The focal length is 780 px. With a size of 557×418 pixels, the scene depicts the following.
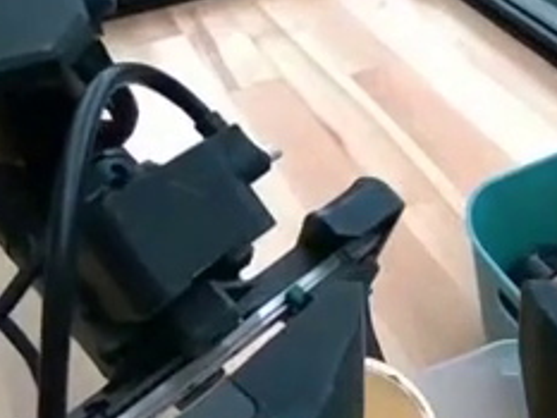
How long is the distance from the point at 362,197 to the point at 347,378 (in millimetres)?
210

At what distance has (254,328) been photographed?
278 mm

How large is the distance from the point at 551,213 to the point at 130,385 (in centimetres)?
24.7

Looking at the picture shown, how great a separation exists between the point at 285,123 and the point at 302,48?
0.120 m

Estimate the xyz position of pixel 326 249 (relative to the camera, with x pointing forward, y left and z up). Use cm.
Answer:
(28.9, -1.8, -1.5)

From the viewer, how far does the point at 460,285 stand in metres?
0.437

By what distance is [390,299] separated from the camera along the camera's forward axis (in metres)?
0.438

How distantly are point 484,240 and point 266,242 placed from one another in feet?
0.538

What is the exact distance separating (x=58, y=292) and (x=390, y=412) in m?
0.107

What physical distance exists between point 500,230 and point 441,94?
0.824 ft

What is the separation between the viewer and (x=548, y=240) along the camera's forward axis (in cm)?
41.0

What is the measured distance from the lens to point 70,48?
8.65 inches

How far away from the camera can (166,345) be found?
0.261 metres

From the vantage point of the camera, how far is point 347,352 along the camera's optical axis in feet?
0.284

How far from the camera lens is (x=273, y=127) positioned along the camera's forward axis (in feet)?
2.008

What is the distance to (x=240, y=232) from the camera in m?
0.236

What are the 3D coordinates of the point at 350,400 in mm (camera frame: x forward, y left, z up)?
(89, -8, -22)

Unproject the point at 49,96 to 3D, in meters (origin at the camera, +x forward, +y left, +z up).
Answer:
(0.240, 0.067, 0.034)
